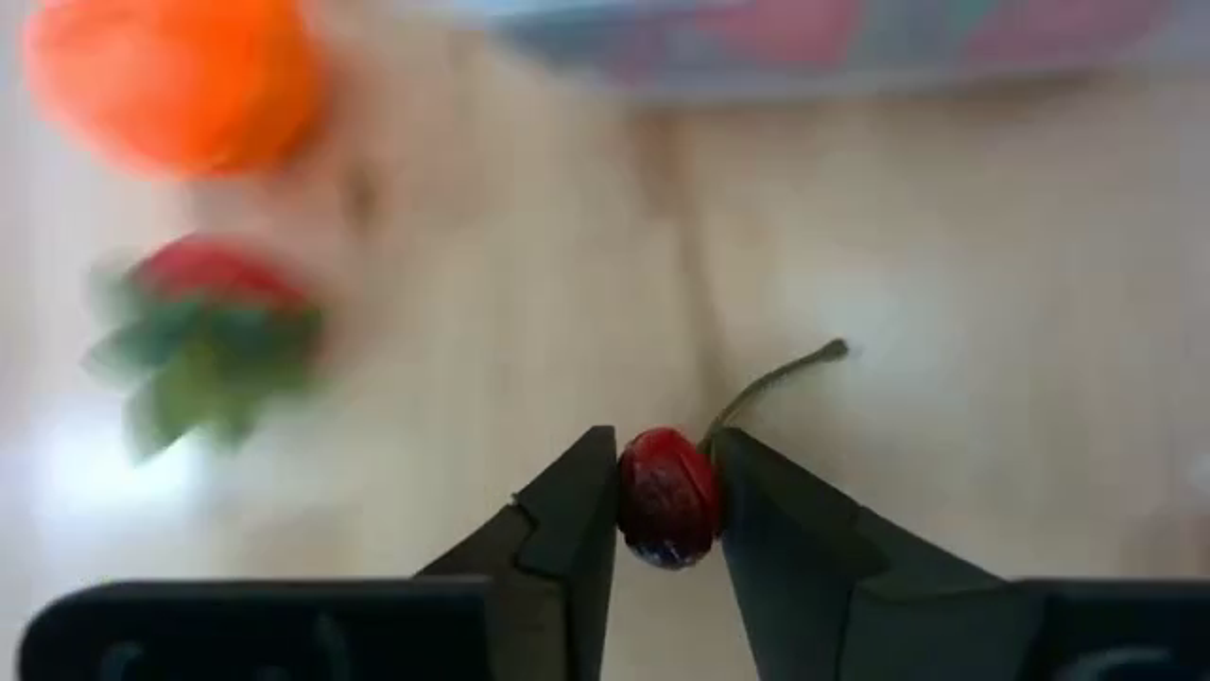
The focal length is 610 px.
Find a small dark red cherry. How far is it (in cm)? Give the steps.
Position in the image: (666, 500)
Opposite edges: (667, 568), (672, 428)
Size in the image = √((672 - 667)² + (568 - 428)²) = 140 px
Actual size ≈ 2.2 cm
Depth = focal length · actual size / size in the image = 610 · 2.2 / 140 = 9.6 cm
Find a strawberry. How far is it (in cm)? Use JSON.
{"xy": [205, 326], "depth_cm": 11.1}
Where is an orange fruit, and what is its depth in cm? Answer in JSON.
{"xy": [174, 80], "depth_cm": 10.9}
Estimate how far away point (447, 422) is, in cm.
12.7
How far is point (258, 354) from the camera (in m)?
0.12
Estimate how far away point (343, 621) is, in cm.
3.5
